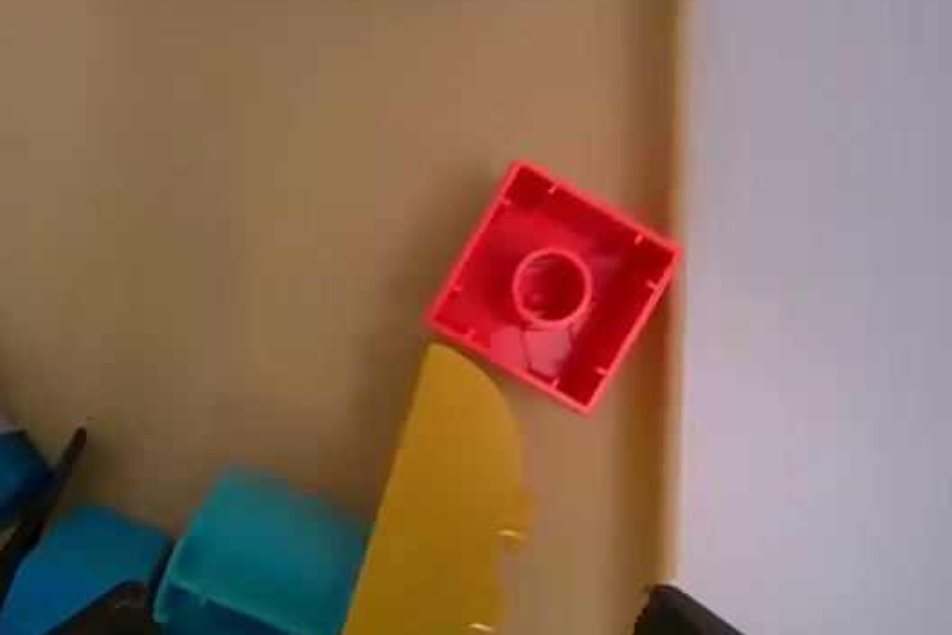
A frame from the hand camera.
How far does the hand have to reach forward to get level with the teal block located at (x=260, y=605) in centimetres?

Around 2.0 cm to go.

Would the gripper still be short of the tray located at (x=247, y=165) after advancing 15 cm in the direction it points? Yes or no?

No

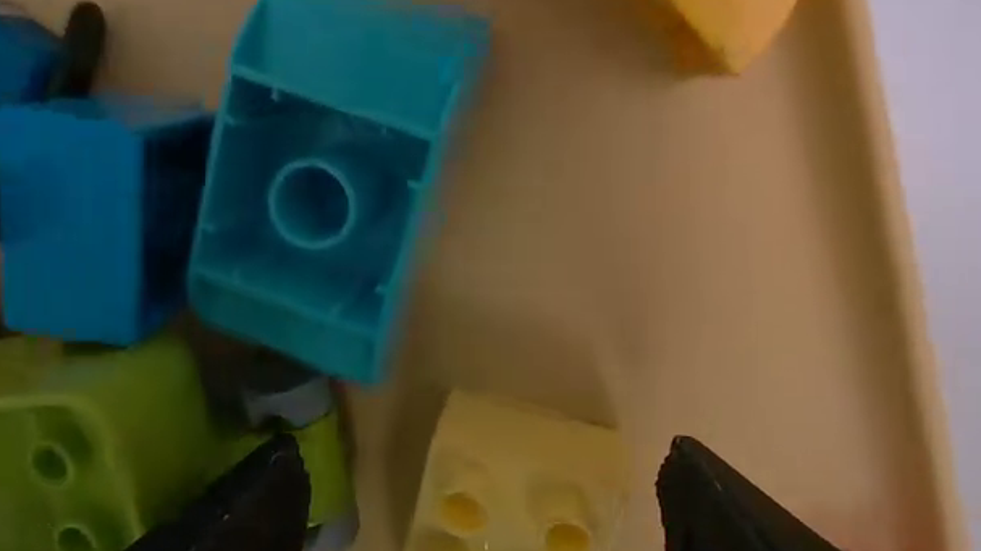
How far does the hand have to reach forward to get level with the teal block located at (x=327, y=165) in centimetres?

Around 1.5 cm to go.

